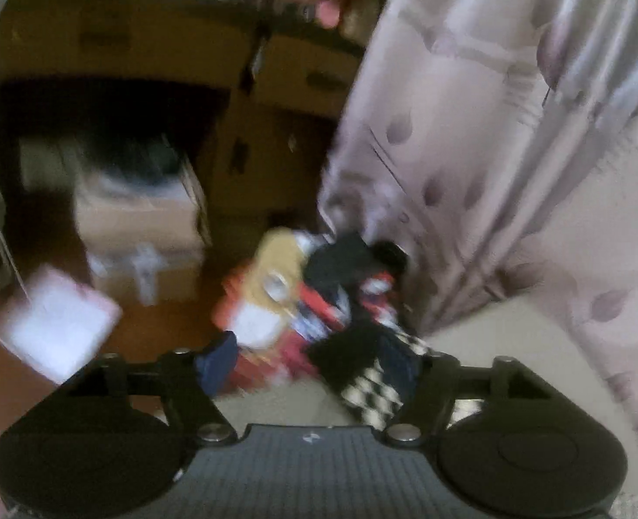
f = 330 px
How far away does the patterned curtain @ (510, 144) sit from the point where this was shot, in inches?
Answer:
Looks like 16.2 in.
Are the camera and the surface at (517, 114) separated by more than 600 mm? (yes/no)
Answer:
no
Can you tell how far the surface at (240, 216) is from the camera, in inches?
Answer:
31.3 in or so.
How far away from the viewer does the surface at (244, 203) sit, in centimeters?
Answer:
Around 73.2 cm.
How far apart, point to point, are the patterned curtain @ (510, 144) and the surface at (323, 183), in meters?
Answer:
About 0.421 m apart.
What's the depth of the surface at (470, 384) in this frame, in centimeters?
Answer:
I'd say 8.0 cm.
